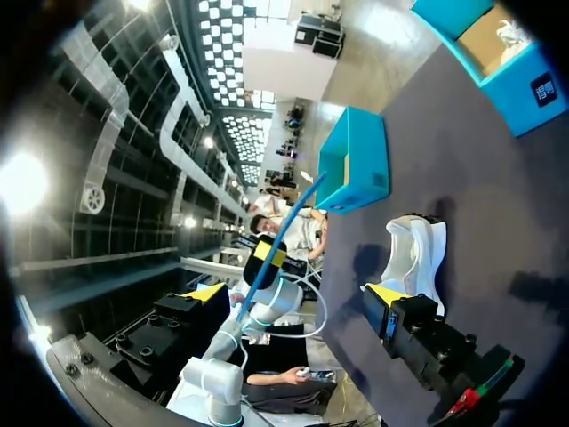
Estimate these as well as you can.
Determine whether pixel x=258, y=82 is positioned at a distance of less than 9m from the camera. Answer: Yes
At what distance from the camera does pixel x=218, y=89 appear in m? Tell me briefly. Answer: From the viewpoint of this photo, pixel x=218, y=89 is 5.46m away.
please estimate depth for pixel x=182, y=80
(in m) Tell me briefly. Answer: Pixel x=182, y=80 is at a depth of 3.73m.
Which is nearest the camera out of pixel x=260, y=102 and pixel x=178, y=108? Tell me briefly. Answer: Depth-wise, of pixel x=260, y=102 and pixel x=178, y=108, the nearer is pixel x=178, y=108.
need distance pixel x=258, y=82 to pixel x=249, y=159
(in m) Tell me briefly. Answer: The real-world distance between pixel x=258, y=82 and pixel x=249, y=159 is approximately 3.76m.
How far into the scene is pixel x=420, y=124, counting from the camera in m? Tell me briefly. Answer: Pixel x=420, y=124 is at a depth of 0.36m.
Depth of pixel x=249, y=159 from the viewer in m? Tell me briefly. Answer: Pixel x=249, y=159 has a depth from the camera of 8.04m.
